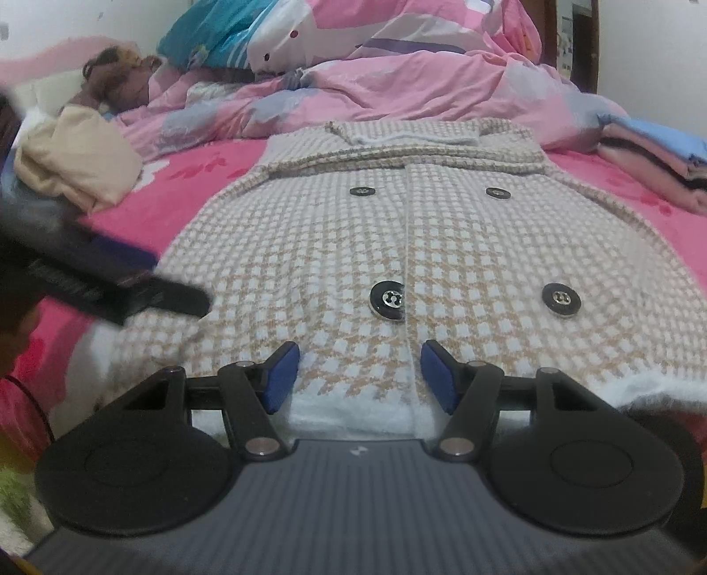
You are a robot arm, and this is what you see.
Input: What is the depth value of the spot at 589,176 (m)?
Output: 0.438 metres.
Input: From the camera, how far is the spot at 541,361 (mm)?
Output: 140 millimetres.
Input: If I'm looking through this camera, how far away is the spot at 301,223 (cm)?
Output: 28.5 centimetres.
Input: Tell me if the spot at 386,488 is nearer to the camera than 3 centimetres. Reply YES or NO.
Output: NO.
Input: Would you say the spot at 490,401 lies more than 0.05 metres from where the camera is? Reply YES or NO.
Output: YES.
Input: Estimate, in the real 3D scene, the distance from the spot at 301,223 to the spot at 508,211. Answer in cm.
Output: 18.9 centimetres.
